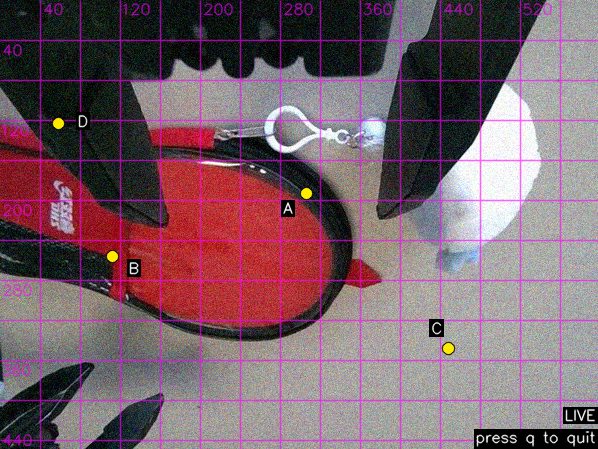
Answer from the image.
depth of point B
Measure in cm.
28.3 cm
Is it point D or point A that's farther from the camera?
Point A
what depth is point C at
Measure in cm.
31.1 cm
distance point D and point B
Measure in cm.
23.4 cm
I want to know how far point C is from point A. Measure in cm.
19.1 cm
